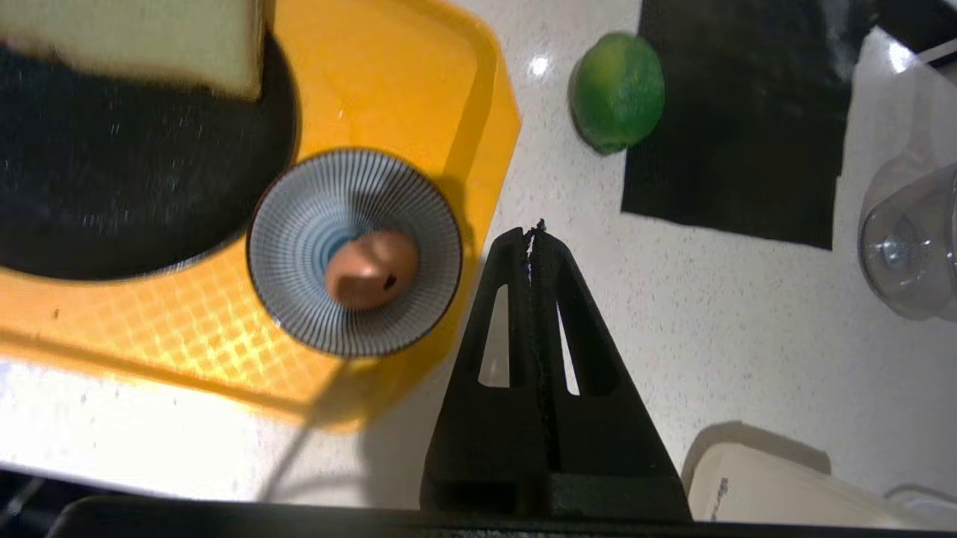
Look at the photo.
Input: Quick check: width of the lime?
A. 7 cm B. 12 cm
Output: A. 7 cm
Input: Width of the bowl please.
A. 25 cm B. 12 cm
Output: B. 12 cm
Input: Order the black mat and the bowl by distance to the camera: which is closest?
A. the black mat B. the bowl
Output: B. the bowl
